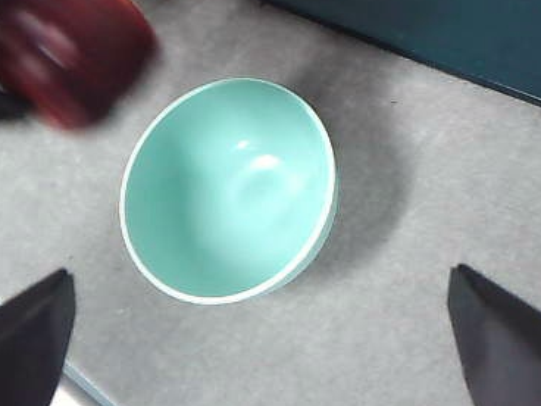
<question>Relative to the gripper, how far over to the left or right is the bowl at x=228, y=191? Report lengths in cm.</question>
<answer>left 2.0</answer>
<question>What lateral offset separates the plum at x=69, y=49 from the gripper's fingertips? Report lengths in cm.</question>
<answer>left 5.8</answer>
<question>How far must the jaws travel forward to reach the level of the bowl at x=228, y=191? Report lengths in cm. Just the number.</question>
<answer>25.0</answer>
